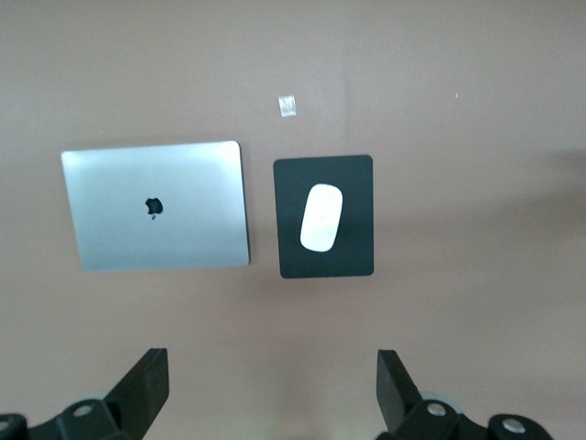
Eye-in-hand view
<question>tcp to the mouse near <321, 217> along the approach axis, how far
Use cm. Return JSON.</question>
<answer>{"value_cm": 44.0}</answer>
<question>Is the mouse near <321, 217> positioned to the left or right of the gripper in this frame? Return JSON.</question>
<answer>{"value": "right"}</answer>
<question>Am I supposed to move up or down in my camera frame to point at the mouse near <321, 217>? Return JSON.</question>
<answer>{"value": "up"}</answer>
